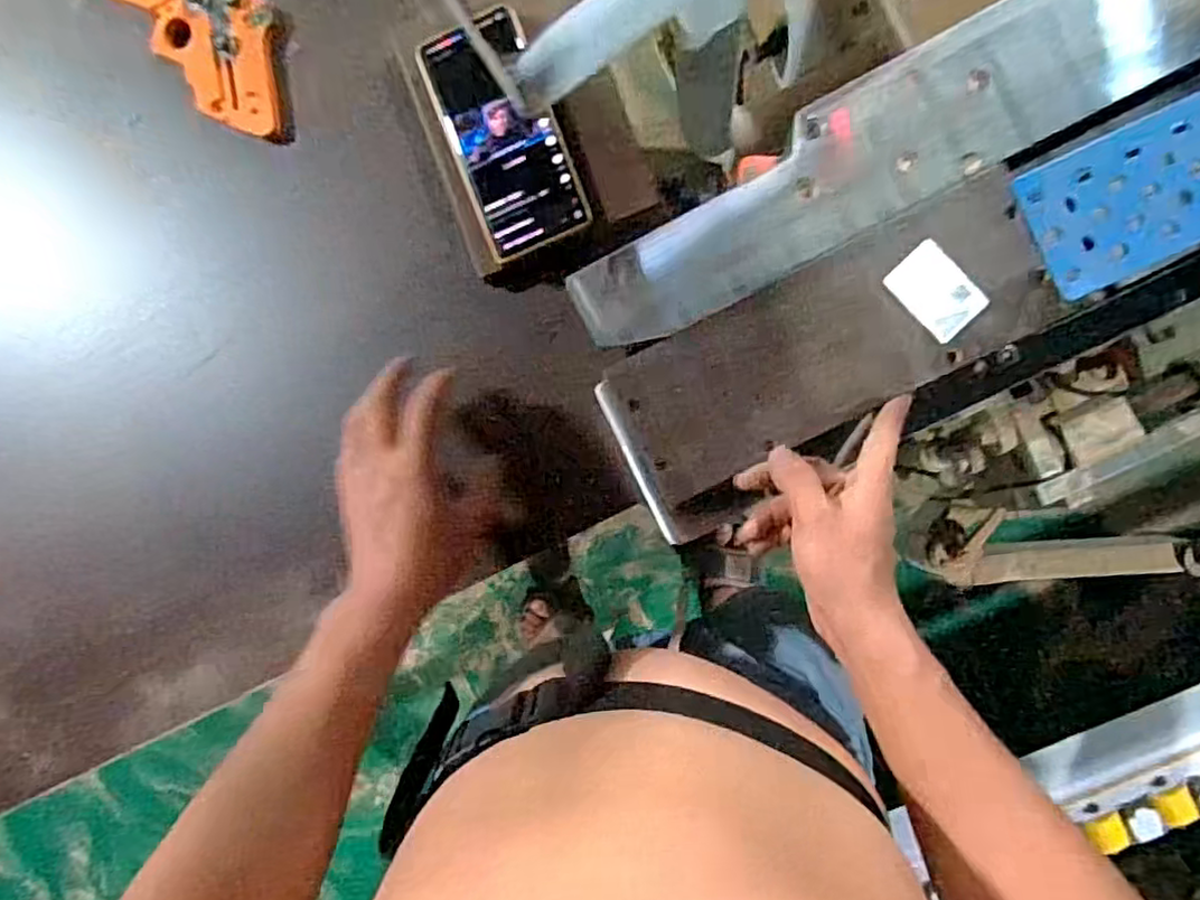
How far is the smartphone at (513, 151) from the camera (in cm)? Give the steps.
Opposite edges: (457, 29), (548, 247)
Real size across the line of sight ≈ 16.9 cm
Size in the image = sqrt((548 - 457)^2 + (247 - 29)^2) = 236 px
Focal length ≈ 720 px
Distance from the camera = focal length * real size / size in the image = 720 * 16.9 / 236 = 51.6 cm
